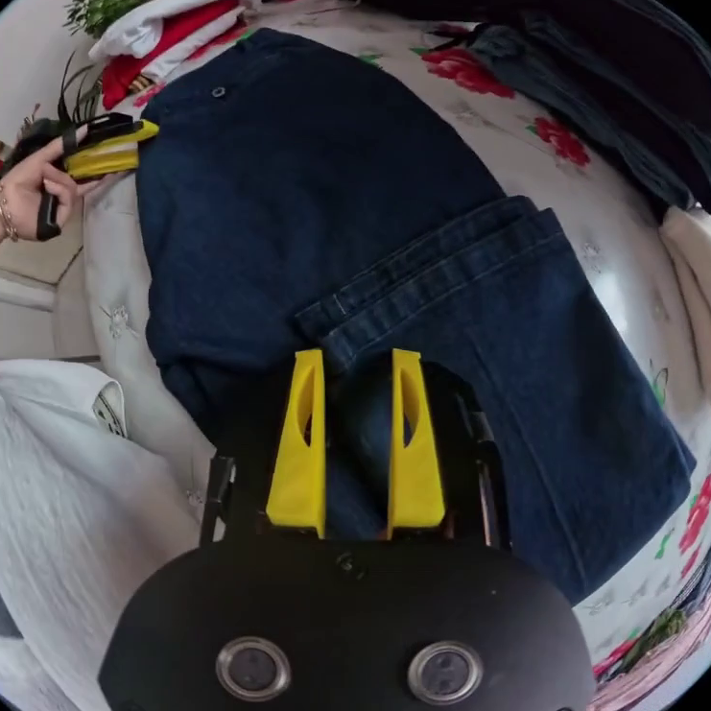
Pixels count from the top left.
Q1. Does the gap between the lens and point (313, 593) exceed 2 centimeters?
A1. yes

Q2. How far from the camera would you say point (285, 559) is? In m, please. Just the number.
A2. 0.044

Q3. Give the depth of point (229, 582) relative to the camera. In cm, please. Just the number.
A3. 3.9

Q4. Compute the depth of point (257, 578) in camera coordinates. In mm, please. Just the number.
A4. 40

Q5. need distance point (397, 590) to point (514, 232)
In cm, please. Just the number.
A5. 19.3

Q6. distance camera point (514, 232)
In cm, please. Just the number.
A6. 15.0

